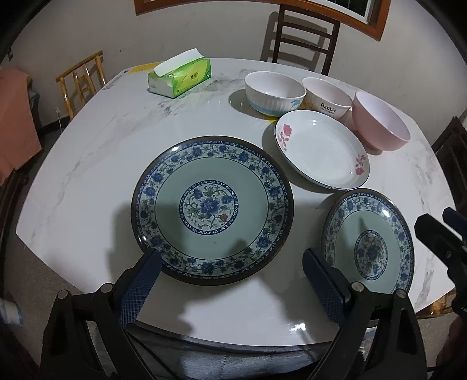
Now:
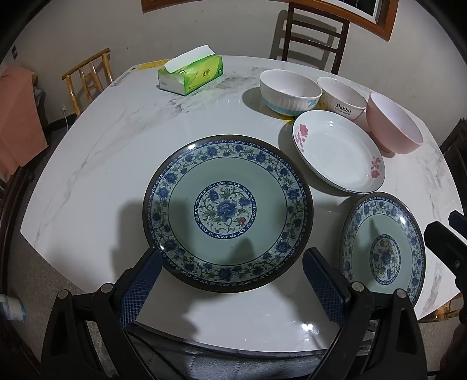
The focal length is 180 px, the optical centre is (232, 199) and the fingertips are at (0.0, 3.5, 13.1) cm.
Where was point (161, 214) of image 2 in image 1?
[148, 211]
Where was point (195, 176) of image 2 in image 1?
[181, 176]
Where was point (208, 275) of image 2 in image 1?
[192, 269]
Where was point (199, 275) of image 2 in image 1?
[183, 269]
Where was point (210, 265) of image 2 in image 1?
[194, 259]
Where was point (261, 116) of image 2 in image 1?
[246, 116]
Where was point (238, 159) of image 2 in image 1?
[222, 159]
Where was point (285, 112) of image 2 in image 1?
[269, 112]
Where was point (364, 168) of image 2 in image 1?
[348, 166]
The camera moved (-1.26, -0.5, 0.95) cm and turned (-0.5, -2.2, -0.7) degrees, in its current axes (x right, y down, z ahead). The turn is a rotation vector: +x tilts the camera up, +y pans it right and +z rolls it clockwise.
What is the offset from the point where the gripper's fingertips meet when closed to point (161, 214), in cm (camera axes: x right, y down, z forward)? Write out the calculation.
In image 1: (148, 211)
Lens distortion: small
Without the rotation = (148, 211) rotated by (0.5, 2.2, 0.7) degrees = (156, 208)
Disparity in y = 208 - 214 = -6 px, too small to triangulate
Depth: about 20.1 cm
Right of the camera: about -8.4 cm
Down from the camera: about 1.8 cm
Offset = (right, down, depth) - fingertips = (-8.4, 1.8, 20.1) - (0.0, 3.5, 13.1) = (-8.4, -1.7, 7.0) cm
If I closed now, would that point be between the fingertips? no
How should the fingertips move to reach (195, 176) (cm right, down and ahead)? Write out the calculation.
In image 1: (181, 176)
Lens distortion: small
Without the rotation = (181, 176) rotated by (0.5, 2.2, 0.7) degrees = (189, 174)
Disparity in x = 189 - 195 = -6 px, too small to triangulate
Depth: about 23.0 cm
Right of the camera = (x - centre x) * depth / focal length = (195 - 232) * 23.0 / 180 = -4.7 cm
Down from the camera = (y - centre y) * depth / focal length = (176 - 199) * 23.0 / 180 = -2.9 cm
Offset = (right, down, depth) - fingertips = (-4.7, -2.9, 23.0) - (0.0, 3.5, 13.1) = (-4.7, -6.4, 9.9) cm
If I closed now, would that point be between the fingertips? no
